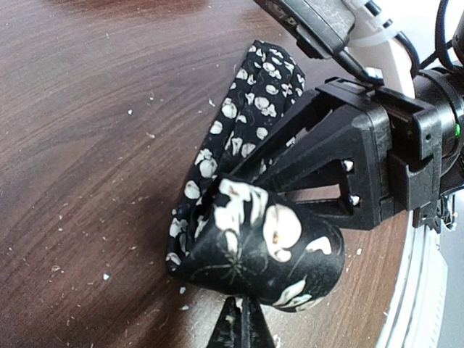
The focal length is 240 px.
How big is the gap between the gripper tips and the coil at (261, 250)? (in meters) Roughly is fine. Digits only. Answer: 0.03
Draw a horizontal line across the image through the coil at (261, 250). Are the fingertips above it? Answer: no
